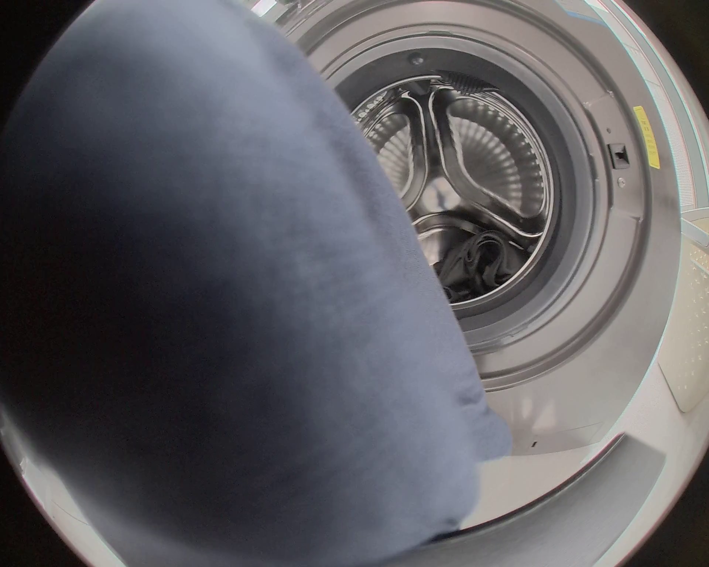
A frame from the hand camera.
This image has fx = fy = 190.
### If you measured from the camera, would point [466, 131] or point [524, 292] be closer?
The closer one is point [524, 292].

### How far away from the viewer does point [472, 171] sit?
Estimated at 33cm.

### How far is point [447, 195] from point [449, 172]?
About 5cm, straight-line.

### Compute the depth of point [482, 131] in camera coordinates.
29cm from the camera.

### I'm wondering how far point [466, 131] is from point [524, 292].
It comes to 36cm.

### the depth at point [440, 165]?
Point [440, 165] sits about 35cm away.

